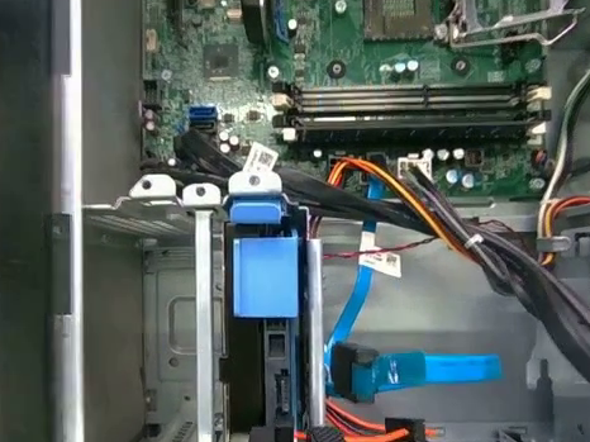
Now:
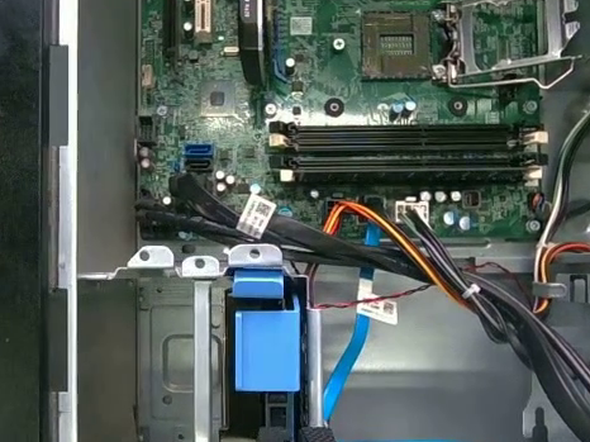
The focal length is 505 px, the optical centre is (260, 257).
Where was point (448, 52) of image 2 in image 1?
[450, 12]
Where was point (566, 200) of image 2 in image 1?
[570, 158]
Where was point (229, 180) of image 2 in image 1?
[233, 141]
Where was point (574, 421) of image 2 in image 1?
[578, 359]
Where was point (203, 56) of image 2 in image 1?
[206, 20]
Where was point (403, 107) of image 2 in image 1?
[405, 67]
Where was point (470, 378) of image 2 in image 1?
[475, 338]
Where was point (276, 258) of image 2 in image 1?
[275, 186]
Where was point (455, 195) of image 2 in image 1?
[457, 153]
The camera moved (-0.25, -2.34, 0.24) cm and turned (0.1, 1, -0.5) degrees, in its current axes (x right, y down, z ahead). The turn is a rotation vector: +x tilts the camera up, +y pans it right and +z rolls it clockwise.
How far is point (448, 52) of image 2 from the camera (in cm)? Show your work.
In image 1: (450, 12)
Lens distortion: small
Corrected for the turn = (450, 12) rotated by (-0.1, -1, 0.5) degrees = (442, 16)
Parallax in y = 16 - 52 = -36 px
Pixels from centre = 16 - 257 = -241 px
Depth = (focal length · move down - pixels from centre · move ahead) / parallax = (505 · (-2.34) - (-241) · 0.24) / (-36) = (-1181.7 - (-57.84)) / (-36) = -1123.86 / (-36) = 31.2 cm
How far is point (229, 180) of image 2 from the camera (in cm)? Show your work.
In image 1: (233, 141)
Lens distortion: small
Corrected for the turn = (233, 141) rotated by (-0.1, -1, 0.5) degrees = (225, 142)
Parallax in y = 142 - 180 = -38 px
Pixels from centre = 142 - 257 = -115 px
Depth = (focal length · move down - pixels from centre · move ahead) / parallax = (505 · (-2.34) - (-115) · 0.24) / (-38) = (-1181.7 - (-27.6)) / (-38) = -1154.1 / (-38) = 30.4 cm
